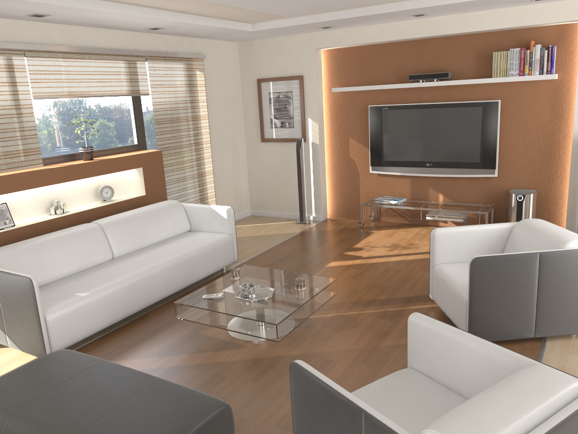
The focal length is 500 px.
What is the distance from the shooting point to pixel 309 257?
5.50 m

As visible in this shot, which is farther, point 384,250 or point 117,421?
point 384,250

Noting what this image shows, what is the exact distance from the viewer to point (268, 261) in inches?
214

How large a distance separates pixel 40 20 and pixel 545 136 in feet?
17.3

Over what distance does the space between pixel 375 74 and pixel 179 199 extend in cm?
296

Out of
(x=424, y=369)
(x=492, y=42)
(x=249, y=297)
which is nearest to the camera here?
(x=424, y=369)

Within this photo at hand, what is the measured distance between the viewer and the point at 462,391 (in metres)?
2.27

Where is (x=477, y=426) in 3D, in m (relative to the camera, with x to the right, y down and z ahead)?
(0.58, 0.65, 1.55)

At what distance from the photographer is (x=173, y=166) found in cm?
615

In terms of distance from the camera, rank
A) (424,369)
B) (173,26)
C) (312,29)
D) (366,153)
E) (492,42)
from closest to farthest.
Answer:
1. (424,369)
2. (173,26)
3. (492,42)
4. (312,29)
5. (366,153)

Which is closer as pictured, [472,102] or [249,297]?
[249,297]

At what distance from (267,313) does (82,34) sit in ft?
11.4

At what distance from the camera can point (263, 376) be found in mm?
3202

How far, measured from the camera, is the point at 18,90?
14.5ft

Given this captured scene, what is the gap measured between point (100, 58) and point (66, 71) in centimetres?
44

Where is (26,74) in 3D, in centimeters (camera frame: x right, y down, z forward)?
(-235, -128, 448)

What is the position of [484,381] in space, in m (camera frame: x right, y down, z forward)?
(0.84, 0.71, 2.16)

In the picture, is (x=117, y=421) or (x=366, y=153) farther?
(x=366, y=153)

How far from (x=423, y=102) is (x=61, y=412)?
17.3 feet

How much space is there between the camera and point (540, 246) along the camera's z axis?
3528 mm

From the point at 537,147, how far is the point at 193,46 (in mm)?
4297

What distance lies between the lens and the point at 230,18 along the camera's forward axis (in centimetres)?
548

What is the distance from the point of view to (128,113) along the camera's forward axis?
230 inches
